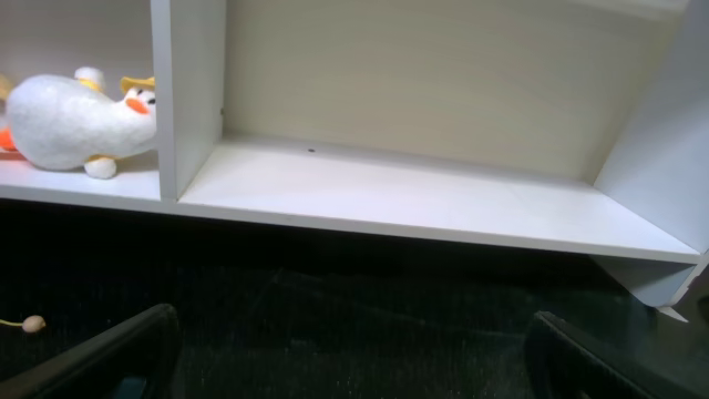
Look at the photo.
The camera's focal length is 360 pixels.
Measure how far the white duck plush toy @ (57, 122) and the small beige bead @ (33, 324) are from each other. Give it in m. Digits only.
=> 0.154
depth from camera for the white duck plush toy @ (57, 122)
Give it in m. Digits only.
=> 0.273
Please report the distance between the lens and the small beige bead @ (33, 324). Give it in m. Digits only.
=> 0.274
